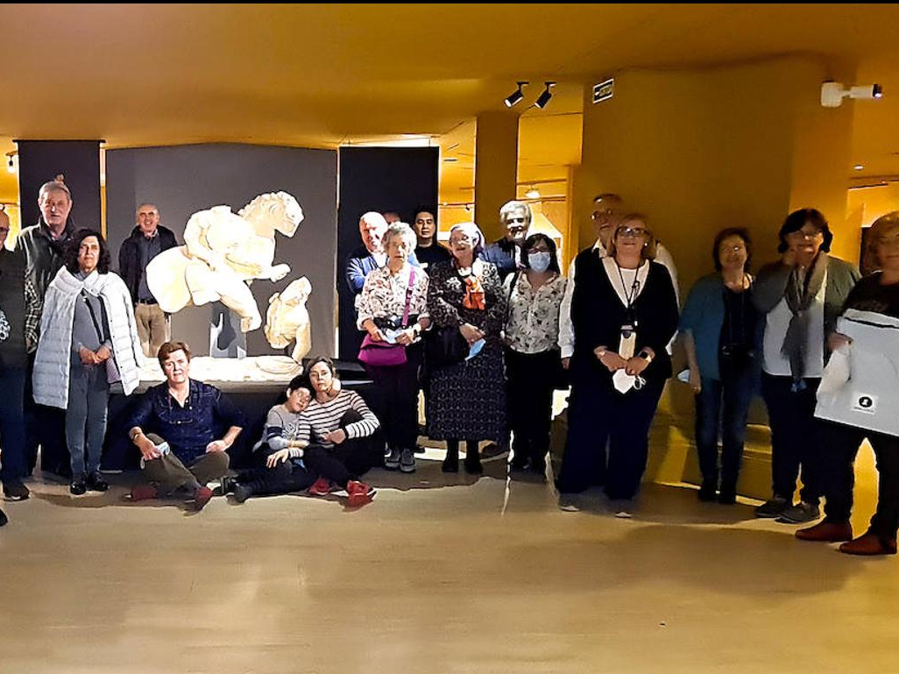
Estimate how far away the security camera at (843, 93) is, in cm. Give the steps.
Edges: (819, 94), (883, 94)
Real size ~ 30.7 cm
Size in pixels = 883 - 819 = 64 px
Focal length ~ 830 px
Depth = focal length * real size / size in pixels = 830 * 30.7 / 64 = 398.1 cm
